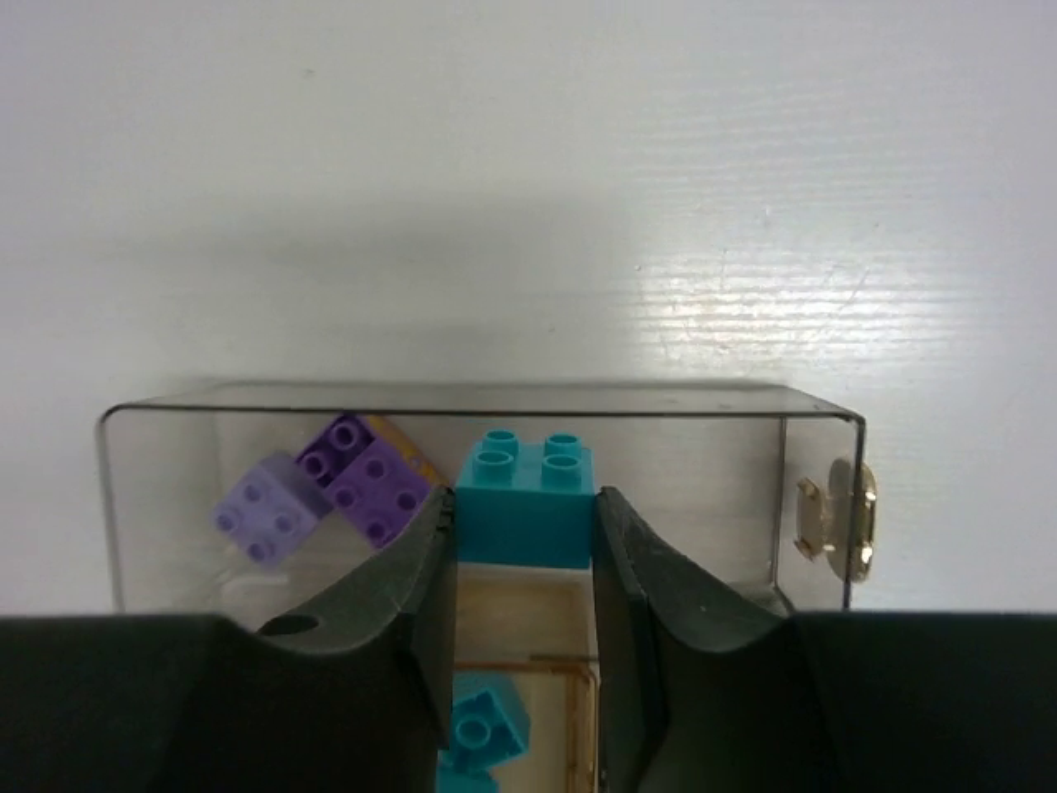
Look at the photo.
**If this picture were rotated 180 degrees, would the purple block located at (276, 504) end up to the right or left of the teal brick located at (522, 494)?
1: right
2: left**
1

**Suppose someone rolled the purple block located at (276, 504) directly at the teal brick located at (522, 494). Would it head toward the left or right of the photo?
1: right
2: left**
1

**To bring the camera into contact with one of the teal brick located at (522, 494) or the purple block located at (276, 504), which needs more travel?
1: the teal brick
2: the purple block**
2

